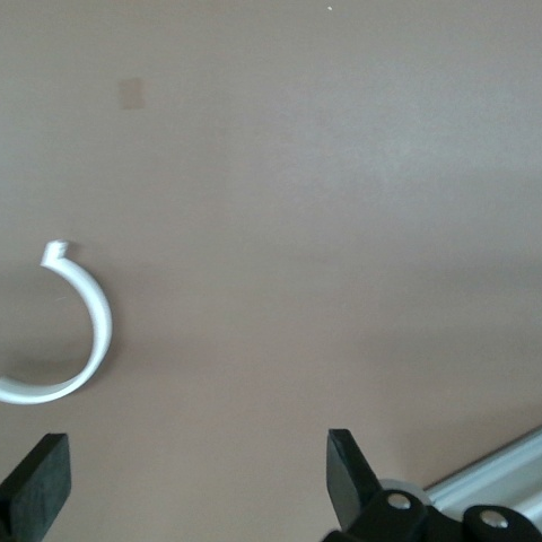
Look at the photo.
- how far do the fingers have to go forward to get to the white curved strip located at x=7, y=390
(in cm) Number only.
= 30.1
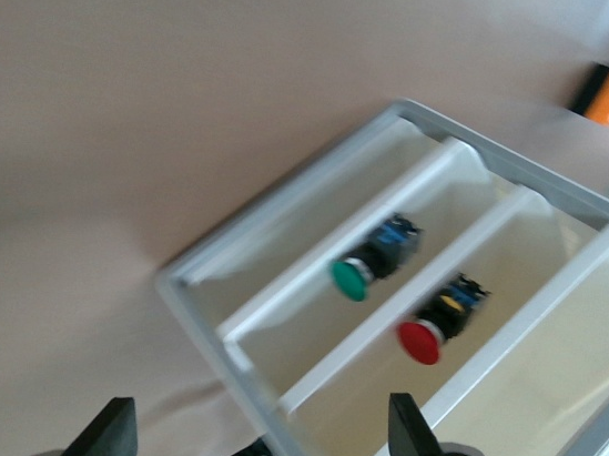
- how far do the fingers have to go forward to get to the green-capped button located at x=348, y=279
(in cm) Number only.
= 17.8
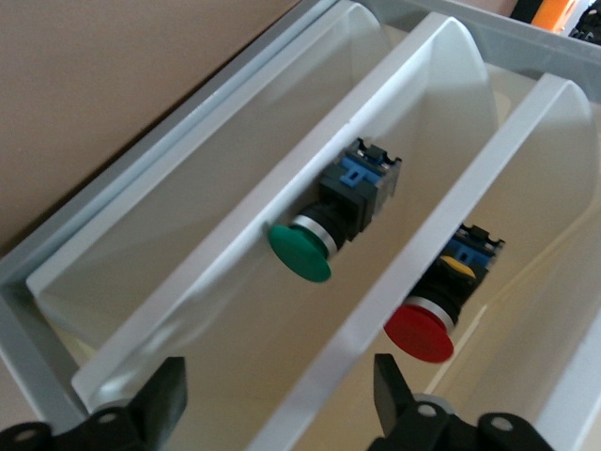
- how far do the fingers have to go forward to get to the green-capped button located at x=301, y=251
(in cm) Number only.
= 1.4
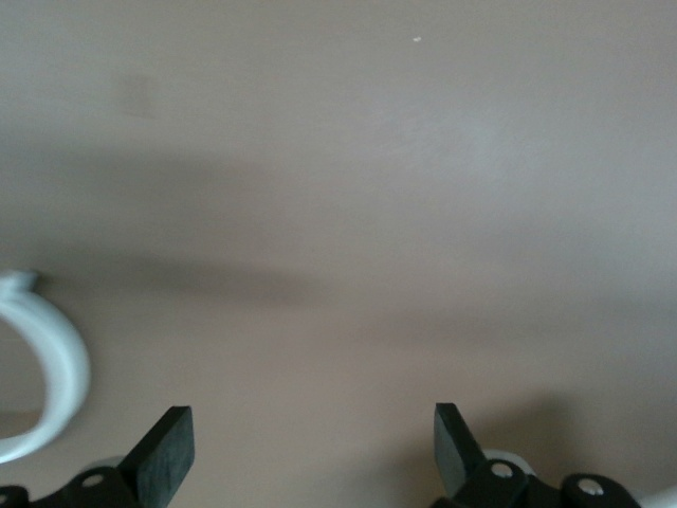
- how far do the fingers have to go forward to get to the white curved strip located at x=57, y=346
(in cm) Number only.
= 16.9
